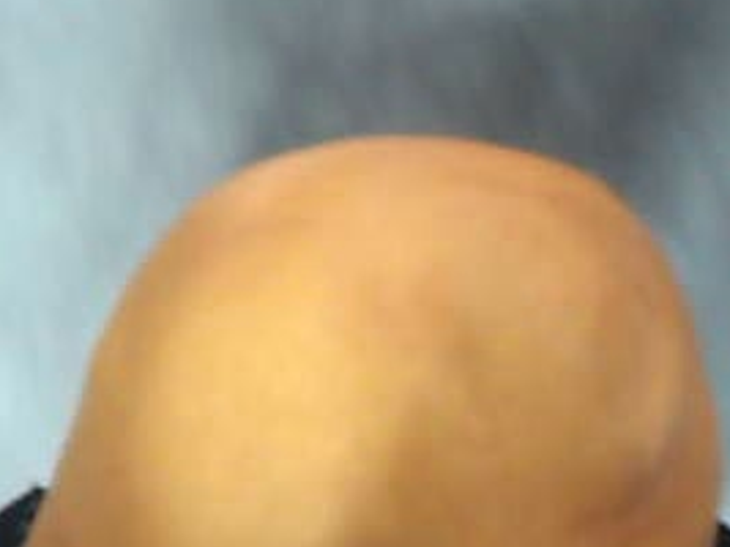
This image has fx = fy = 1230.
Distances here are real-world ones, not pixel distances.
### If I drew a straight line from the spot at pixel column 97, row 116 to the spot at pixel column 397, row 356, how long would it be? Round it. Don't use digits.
seven centimetres

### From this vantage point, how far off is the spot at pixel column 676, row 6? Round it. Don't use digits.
thirteen centimetres

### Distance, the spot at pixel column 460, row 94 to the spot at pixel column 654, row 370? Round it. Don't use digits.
five centimetres

